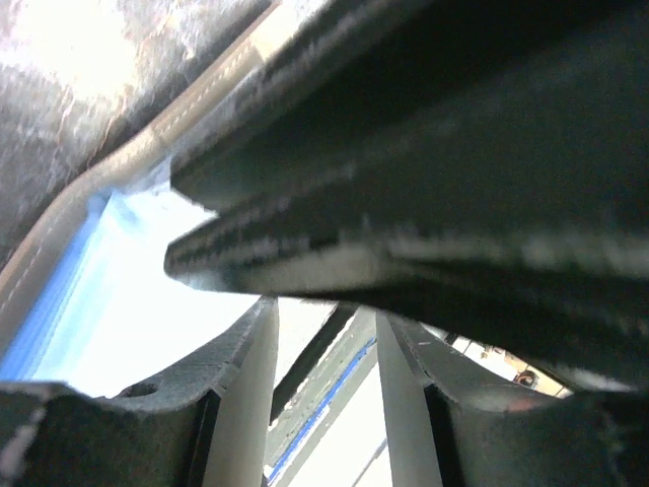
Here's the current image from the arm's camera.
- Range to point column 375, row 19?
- 3.7 cm
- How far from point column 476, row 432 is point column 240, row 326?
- 7.2 cm
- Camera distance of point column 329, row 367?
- 33.2 cm
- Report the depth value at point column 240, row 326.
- 10.8 cm
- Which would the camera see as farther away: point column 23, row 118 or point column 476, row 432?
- Point column 23, row 118
